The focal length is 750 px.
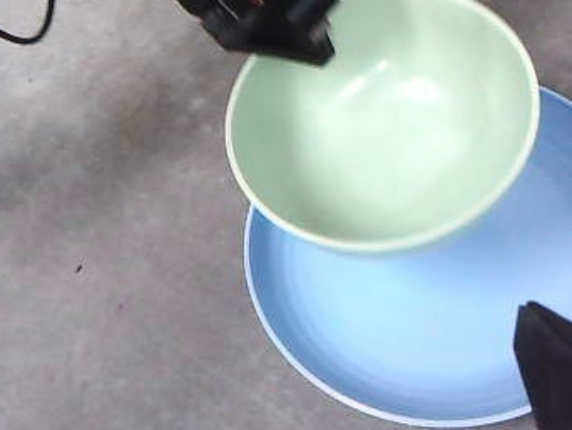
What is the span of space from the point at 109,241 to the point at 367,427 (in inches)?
7.73

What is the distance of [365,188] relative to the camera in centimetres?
38.1

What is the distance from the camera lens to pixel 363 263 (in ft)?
1.365

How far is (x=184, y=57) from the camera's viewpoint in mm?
539

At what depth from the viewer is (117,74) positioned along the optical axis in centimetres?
54.8

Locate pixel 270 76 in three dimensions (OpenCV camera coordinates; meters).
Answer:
(-0.008, -0.069, 0.371)

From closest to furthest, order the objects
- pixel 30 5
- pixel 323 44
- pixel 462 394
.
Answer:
pixel 323 44, pixel 462 394, pixel 30 5

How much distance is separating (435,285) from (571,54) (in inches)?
6.64

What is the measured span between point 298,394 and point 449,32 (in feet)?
0.643

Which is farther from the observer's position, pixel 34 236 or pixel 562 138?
pixel 34 236

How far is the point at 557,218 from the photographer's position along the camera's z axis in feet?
1.321

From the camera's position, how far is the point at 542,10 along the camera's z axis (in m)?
0.476

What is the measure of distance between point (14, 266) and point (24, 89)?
0.157 m

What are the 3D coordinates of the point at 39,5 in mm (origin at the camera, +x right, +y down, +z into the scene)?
(-208, -176, 614)

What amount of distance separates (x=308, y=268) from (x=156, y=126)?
16.4 cm

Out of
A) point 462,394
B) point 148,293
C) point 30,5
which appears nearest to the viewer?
point 462,394

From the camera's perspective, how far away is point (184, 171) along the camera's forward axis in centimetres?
48.6

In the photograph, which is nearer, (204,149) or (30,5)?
(204,149)

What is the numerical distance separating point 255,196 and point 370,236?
0.059 m

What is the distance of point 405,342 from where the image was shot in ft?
1.284

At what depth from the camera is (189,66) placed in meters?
0.533

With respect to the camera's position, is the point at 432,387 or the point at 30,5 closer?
the point at 432,387

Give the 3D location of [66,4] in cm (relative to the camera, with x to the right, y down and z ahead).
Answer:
(-18.3, -17.5, 60.6)
